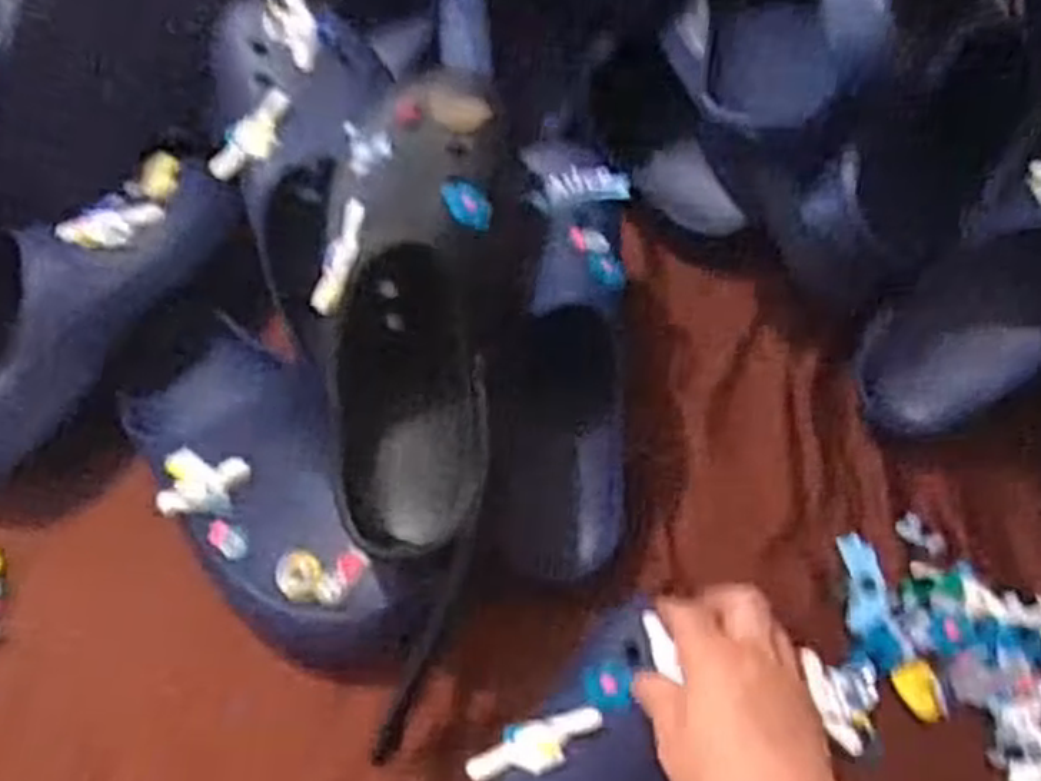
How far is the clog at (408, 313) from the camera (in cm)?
58.5
